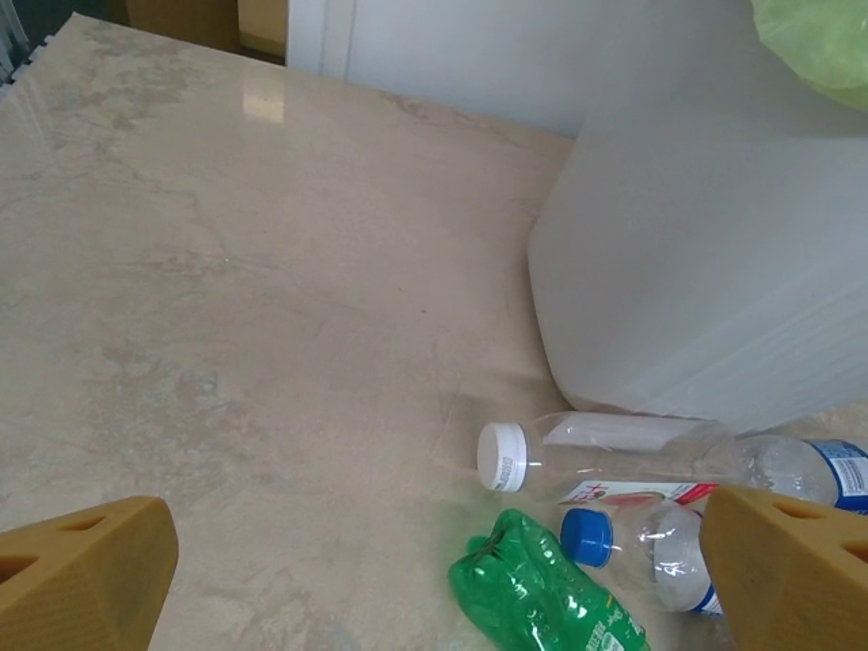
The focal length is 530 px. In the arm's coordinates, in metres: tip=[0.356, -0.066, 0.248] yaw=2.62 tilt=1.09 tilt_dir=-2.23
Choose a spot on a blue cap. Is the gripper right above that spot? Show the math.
Blue cap: pixel (586, 529)
Where the gripper would land: (318, 632)
Gap right in the picture ≈ 0.139 m
Gap up in the picture ≈ 0.052 m
Picture right, in the arm's axes = (cos(yaw), sin(yaw)) = (cos(2.62), sin(2.62)) = (-0.867, 0.498)
Picture up, in the arm's axes = (-sin(yaw), cos(yaw)) = (-0.498, -0.867)
Move = gap right × picture right + gap up × picture up = 0.139 × (-0.867, 0.498) + 0.052 × (-0.498, -0.867) = (-0.146, 0.024) m
Target = tip + move = (0.356, -0.066) + (-0.146, 0.024) = (0.210, -0.042) m
Length of the move = √((-0.146)² + 0.024²) = 0.148 m
Lined up (within 0.02 m)? 0.148 ≥ 0.02, so no
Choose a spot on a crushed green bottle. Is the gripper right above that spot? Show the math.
Crushed green bottle: pixel (525, 596)
Where the gripper would land: (318, 632)
Gap right in the picture ≈ 0.100 m
Gap up in the picture ≈ 0.017 m
Picture right, in the arm's axes = (cos(yaw), sin(yaw)) = (cos(2.62), sin(2.62)) = (-0.867, 0.498)
Picture up, in the arm's axes = (-sin(yaw), cos(yaw)) = (-0.498, -0.867)
Move = gap right × picture right + gap up × picture up = 0.100 × (-0.867, 0.498) + 0.017 × (-0.498, -0.867) = (-0.095, 0.035) m
Target = tip + move = (0.356, -0.066) + (-0.095, 0.035) = (0.261, -0.031) m
Length of the move = √((-0.095)² + 0.035²) = 0.101 m
Lined up (within 0.02 m)? 0.101 ≥ 0.02, so no
